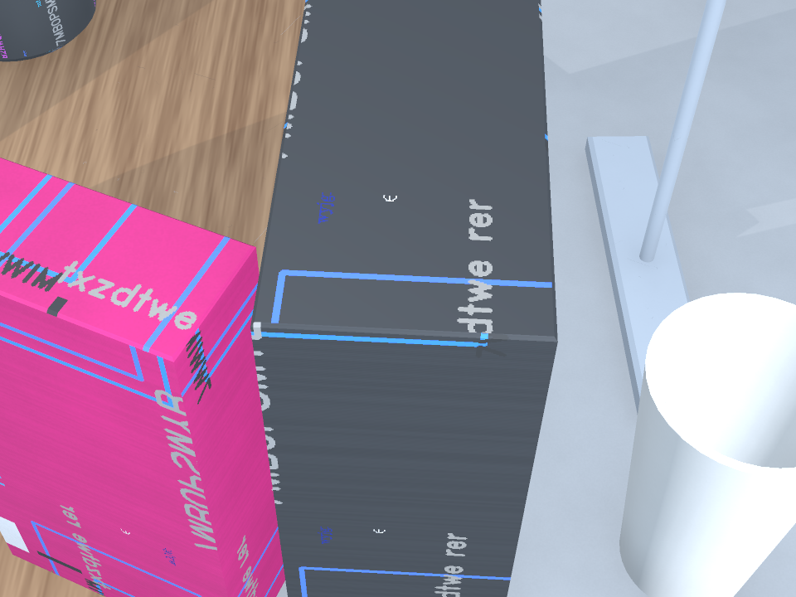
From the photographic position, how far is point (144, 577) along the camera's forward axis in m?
0.375

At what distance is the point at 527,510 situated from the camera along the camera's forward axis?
435mm

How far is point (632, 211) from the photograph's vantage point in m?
0.520

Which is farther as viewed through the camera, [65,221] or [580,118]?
[580,118]

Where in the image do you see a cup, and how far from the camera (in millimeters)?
[738,413], 395 millimeters

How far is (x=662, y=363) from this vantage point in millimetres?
363

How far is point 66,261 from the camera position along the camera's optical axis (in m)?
0.279

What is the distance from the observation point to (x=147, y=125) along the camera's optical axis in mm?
567

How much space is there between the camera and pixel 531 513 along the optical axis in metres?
0.434

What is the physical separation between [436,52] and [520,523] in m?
0.122

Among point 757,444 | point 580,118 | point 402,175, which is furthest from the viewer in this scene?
point 580,118

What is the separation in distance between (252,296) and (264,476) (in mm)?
80

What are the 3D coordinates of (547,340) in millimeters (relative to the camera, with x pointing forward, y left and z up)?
(234, -31, -9)

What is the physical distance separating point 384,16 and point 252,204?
0.243 metres

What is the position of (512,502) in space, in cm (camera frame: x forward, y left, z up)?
(28.4, -2.9, -5.1)

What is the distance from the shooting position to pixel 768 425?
39.0cm

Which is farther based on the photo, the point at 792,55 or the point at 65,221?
the point at 792,55
